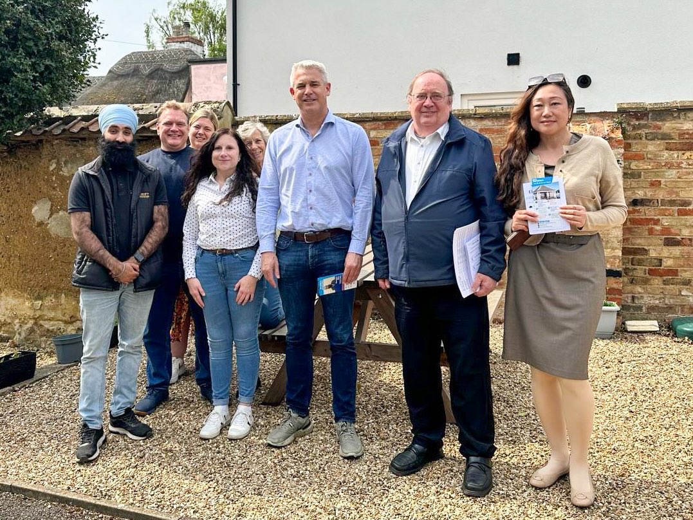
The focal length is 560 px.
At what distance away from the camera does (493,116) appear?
586 cm

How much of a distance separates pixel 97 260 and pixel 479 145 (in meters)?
2.29

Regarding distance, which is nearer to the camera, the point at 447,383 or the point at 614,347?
the point at 447,383

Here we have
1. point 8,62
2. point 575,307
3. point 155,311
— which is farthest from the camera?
point 8,62

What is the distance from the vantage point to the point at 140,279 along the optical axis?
3.50 meters

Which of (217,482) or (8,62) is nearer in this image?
(217,482)

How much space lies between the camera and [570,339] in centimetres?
265

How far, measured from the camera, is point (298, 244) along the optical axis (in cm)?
327

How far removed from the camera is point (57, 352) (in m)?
5.44

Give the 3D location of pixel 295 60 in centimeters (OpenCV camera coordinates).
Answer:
(-89, -348, 980)

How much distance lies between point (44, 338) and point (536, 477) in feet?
17.2

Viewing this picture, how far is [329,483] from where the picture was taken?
3.04 m

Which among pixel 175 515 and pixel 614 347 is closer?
pixel 175 515

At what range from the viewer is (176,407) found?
411 cm

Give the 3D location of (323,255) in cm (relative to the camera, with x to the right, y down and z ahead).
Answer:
(-13, -3, 323)

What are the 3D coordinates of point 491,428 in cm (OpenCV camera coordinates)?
(77, 90, 300)

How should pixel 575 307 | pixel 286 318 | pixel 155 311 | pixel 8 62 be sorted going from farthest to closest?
pixel 8 62, pixel 155 311, pixel 286 318, pixel 575 307

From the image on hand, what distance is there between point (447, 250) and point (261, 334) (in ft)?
5.73

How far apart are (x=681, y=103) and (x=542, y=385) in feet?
13.7

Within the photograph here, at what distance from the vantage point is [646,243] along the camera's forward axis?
5.83 m

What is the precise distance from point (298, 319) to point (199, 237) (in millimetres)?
835

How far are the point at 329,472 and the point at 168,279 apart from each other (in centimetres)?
180

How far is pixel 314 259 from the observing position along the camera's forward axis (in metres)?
3.24
